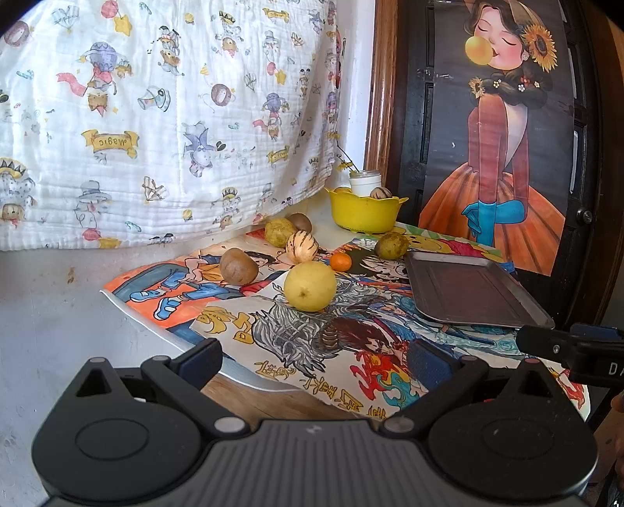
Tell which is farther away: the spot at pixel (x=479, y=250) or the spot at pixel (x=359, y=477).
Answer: The spot at pixel (x=479, y=250)
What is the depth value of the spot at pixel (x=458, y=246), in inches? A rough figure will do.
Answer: 28 in
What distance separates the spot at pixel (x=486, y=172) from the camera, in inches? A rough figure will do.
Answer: 34 in
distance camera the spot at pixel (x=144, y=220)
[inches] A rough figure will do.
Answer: 12 in
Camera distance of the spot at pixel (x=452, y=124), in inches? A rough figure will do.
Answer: 34 in
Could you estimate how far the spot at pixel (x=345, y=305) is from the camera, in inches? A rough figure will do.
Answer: 13 in
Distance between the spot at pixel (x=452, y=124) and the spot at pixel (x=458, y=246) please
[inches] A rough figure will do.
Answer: 20 in
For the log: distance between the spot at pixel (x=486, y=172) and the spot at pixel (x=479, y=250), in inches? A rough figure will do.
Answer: 15 in
